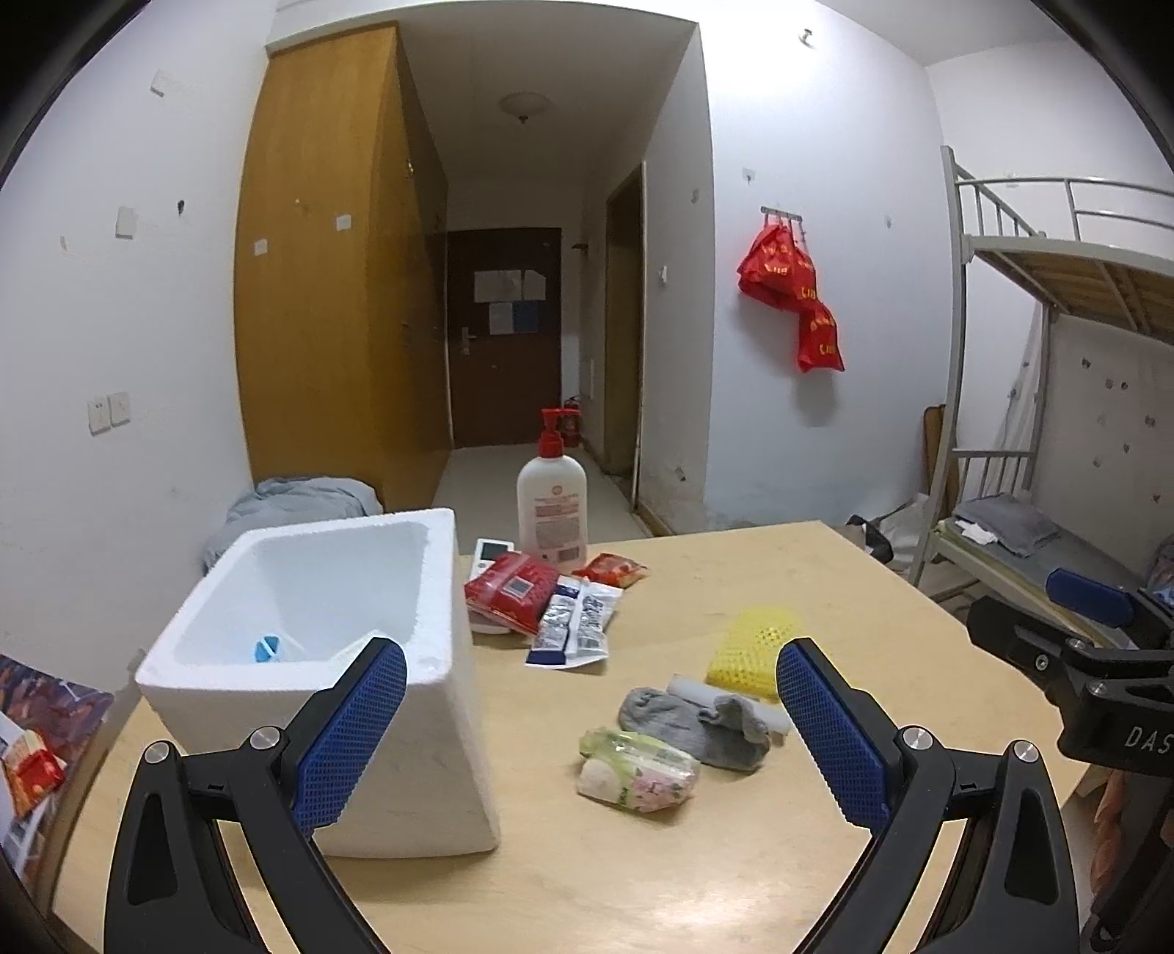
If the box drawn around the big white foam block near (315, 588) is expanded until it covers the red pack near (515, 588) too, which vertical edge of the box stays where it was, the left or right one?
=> left
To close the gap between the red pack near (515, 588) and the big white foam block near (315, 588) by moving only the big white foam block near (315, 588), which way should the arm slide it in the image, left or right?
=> right
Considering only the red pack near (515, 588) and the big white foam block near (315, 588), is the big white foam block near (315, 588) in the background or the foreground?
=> the foreground
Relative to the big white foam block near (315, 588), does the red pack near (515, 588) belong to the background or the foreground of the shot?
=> the background
